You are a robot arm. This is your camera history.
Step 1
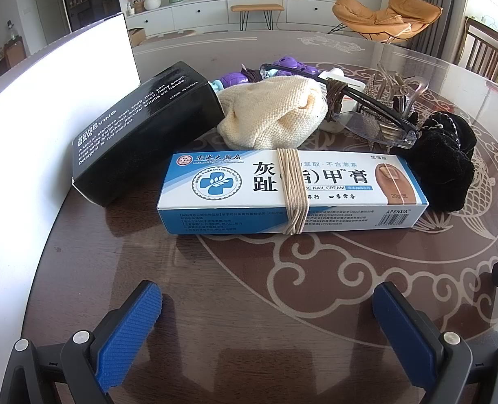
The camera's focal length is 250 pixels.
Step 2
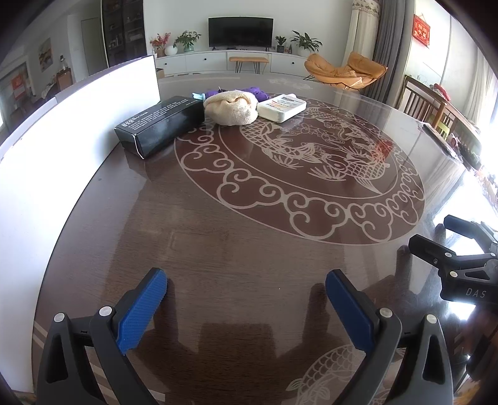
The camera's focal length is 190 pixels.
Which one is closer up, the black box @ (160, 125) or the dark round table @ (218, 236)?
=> dark round table
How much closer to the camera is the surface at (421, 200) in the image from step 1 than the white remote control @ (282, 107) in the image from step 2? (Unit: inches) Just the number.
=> 6.0
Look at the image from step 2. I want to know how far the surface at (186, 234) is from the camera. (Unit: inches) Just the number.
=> 5.2
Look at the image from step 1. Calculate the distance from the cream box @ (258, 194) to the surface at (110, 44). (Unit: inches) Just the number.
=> 8.9
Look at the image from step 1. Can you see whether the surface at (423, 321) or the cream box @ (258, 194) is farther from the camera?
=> cream box @ (258, 194)
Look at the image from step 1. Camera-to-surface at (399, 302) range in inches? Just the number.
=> 3.2
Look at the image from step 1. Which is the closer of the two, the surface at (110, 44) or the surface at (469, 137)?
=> surface at (469, 137)
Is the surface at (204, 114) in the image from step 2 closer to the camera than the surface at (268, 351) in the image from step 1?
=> No
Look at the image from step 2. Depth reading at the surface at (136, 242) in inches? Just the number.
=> 4.9
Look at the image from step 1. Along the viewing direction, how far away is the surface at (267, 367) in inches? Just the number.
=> 3.7
